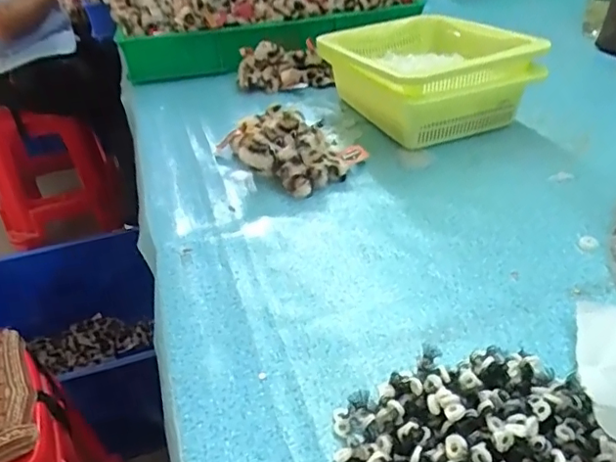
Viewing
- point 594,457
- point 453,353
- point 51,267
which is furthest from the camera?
point 51,267

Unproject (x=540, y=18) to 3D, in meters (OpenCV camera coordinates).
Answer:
(0.435, -0.398, 1.026)

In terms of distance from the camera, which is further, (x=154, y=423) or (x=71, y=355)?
(x=71, y=355)

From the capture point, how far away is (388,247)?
522mm

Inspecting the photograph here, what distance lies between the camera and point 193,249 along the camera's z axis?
0.526 metres

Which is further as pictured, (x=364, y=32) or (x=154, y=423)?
(x=154, y=423)

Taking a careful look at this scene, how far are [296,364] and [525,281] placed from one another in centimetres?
21.0

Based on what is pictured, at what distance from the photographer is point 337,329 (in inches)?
17.30

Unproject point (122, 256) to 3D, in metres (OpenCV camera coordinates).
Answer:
(-0.482, 0.067, 1.426)

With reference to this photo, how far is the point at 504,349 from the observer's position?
406 mm

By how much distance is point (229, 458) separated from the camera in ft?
1.164

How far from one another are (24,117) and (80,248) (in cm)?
47.8

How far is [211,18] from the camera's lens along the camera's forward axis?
31.77 inches

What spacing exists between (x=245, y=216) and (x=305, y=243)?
8.8 centimetres

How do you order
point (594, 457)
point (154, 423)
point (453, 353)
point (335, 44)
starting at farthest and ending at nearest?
1. point (154, 423)
2. point (335, 44)
3. point (453, 353)
4. point (594, 457)

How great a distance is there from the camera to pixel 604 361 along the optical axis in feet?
1.280

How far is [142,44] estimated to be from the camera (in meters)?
0.850

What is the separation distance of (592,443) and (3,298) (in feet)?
4.917

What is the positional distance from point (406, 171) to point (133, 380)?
0.734m

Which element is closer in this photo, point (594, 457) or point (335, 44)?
point (594, 457)

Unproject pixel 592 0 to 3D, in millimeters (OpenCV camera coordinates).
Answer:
(464, -376, 894)

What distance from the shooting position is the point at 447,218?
1.806 ft

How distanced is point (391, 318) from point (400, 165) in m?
0.249
